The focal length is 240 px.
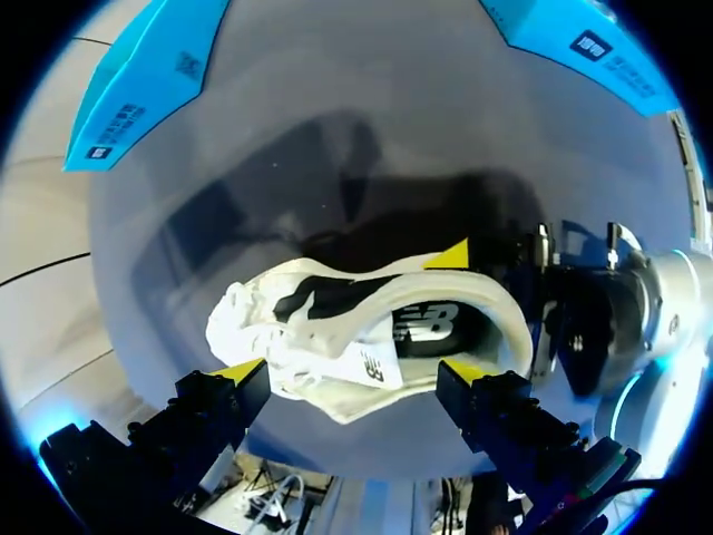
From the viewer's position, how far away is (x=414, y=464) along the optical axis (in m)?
0.270

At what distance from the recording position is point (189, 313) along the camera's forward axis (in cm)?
27.8

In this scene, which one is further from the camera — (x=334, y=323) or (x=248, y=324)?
(x=248, y=324)

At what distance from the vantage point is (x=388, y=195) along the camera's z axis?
0.202 meters

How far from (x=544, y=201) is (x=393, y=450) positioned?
1.213 ft

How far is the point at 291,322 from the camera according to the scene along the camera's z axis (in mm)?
157

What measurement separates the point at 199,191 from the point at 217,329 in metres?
0.173

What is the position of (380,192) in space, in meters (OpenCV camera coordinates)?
(0.023, -0.072, 0.203)

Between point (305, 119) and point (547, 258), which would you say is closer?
point (547, 258)

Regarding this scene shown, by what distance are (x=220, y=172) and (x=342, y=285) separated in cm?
20.2

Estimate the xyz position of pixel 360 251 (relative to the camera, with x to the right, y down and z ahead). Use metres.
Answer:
(0.005, -0.020, 0.217)

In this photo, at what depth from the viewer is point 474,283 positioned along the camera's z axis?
5.15 inches

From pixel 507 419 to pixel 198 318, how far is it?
34.9cm

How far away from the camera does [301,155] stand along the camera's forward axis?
20.6 cm

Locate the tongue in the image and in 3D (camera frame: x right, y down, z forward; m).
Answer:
(373,362), at (0.011, 0.053, 0.132)

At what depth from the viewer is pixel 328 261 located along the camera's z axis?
0.737 ft

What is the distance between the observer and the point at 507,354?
0.109m

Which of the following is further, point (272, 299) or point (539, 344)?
point (272, 299)
